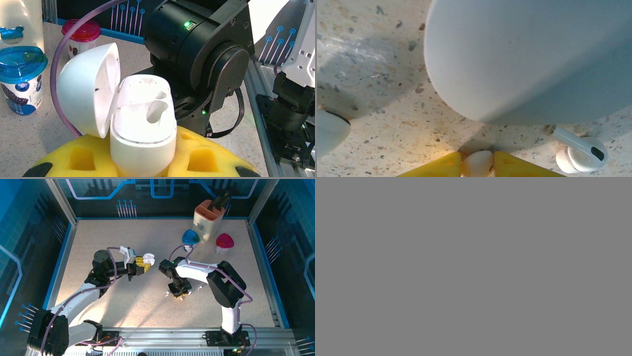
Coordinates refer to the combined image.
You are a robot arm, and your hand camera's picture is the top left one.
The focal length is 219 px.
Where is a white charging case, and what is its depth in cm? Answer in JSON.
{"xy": [143, 126], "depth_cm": 6.3}
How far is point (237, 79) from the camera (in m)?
0.164
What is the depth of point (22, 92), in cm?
37.8
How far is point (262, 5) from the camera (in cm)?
16.3
